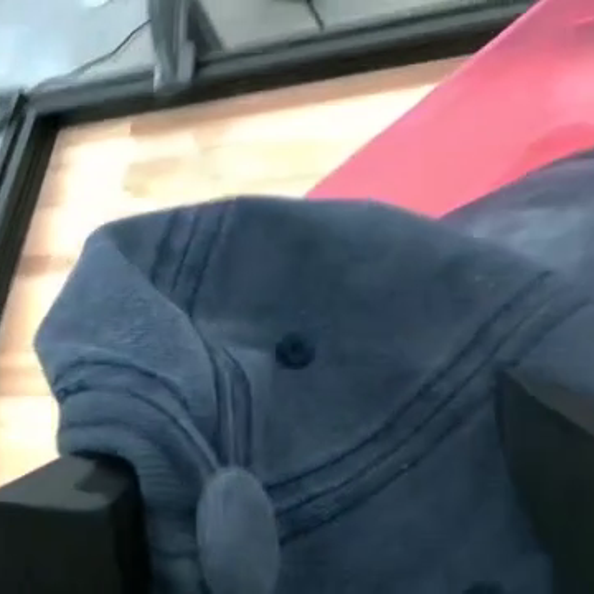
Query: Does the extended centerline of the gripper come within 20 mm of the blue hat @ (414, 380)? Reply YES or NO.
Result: YES
